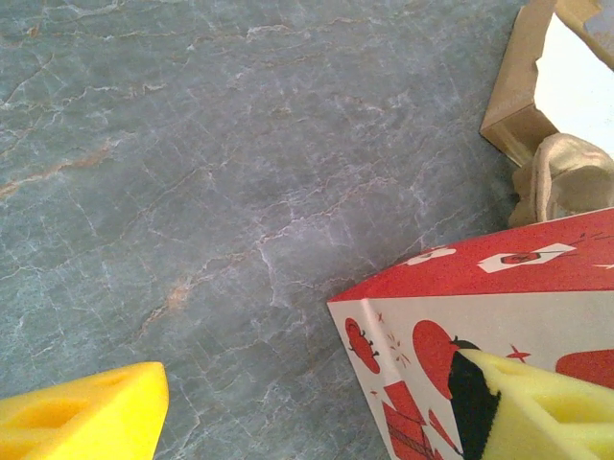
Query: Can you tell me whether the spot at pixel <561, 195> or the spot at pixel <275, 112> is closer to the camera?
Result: the spot at pixel <275, 112>
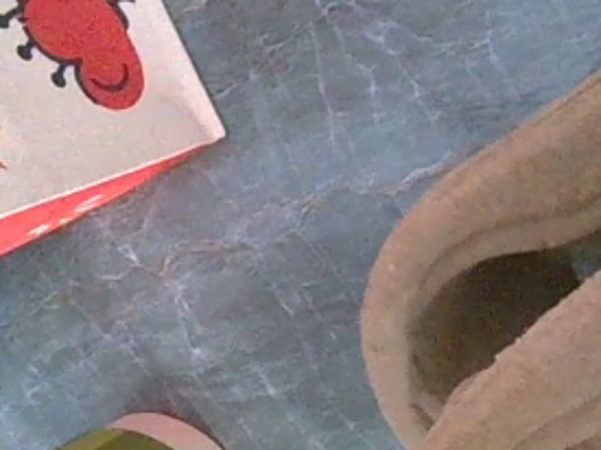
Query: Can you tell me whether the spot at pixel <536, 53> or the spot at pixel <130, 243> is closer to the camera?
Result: the spot at pixel <536, 53>
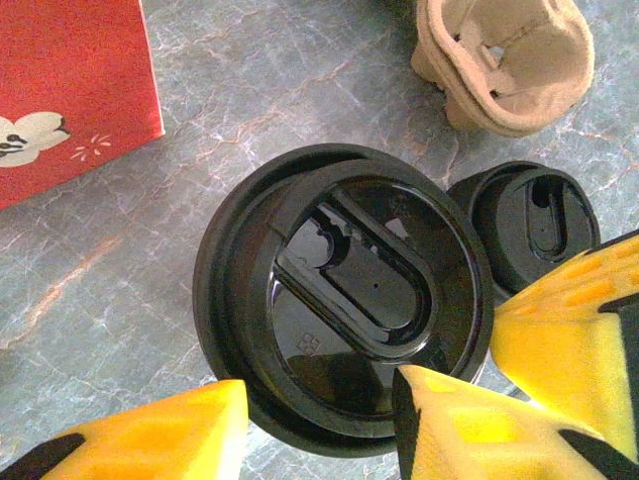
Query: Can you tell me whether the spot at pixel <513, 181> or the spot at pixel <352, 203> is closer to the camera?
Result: the spot at pixel <352, 203>
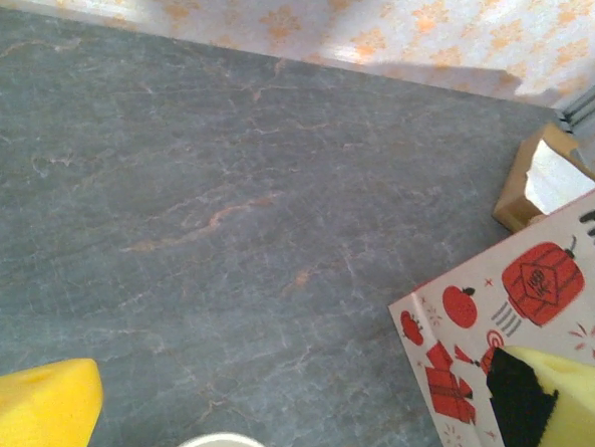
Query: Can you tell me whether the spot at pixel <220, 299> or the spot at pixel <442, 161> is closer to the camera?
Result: the spot at pixel <220, 299>
